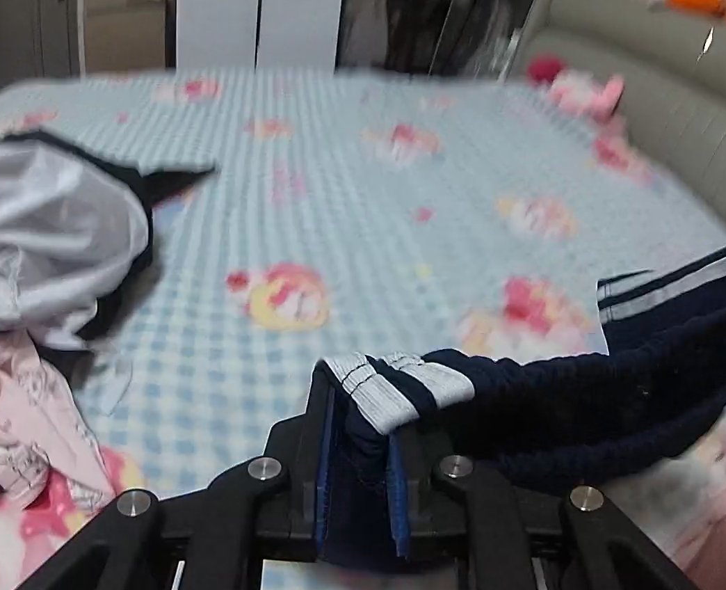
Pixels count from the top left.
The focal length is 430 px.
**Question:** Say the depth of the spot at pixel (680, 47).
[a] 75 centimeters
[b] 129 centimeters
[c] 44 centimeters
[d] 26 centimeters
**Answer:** a

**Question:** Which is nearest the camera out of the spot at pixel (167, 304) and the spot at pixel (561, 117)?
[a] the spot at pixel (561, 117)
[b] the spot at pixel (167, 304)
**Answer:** b

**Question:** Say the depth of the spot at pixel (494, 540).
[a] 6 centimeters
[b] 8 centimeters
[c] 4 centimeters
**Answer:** a

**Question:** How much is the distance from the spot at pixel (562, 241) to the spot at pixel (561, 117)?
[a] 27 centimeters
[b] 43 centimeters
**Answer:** b

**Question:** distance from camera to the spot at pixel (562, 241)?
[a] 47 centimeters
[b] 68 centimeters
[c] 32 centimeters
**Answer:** b

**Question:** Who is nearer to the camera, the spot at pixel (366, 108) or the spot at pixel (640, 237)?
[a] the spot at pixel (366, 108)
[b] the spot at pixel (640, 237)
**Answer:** b

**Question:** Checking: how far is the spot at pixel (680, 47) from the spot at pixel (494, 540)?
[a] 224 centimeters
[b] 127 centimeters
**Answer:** b

